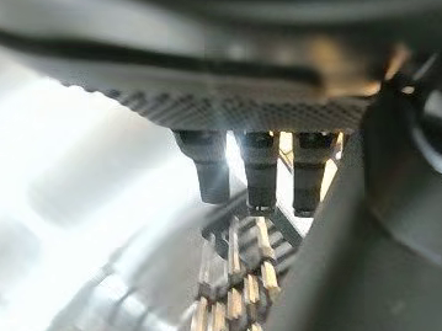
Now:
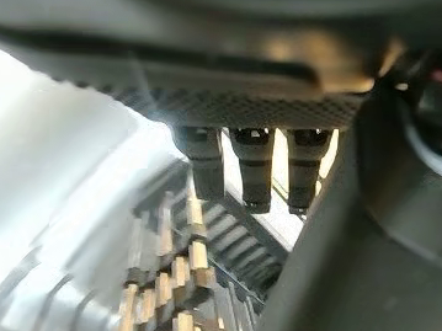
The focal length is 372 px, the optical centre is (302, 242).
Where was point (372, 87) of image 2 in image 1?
on the gripper
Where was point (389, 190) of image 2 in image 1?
on the gripper
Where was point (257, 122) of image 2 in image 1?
on the gripper
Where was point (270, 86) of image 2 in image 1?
on the gripper
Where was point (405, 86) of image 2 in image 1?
on the gripper
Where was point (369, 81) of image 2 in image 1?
on the gripper
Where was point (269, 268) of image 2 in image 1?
hidden
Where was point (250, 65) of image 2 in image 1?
on the gripper
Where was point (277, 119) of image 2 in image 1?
on the gripper
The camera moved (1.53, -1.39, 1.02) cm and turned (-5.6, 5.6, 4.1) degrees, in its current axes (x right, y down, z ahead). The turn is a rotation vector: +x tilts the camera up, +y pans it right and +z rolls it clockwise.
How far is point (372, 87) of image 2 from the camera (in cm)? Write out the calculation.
Match in image 1: it moves with the camera, so can't triangulate
Depth ≈ 6.0 cm
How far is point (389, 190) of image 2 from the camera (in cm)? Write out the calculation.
Match in image 1: it moves with the camera, so can't triangulate
Depth ≈ 5.4 cm
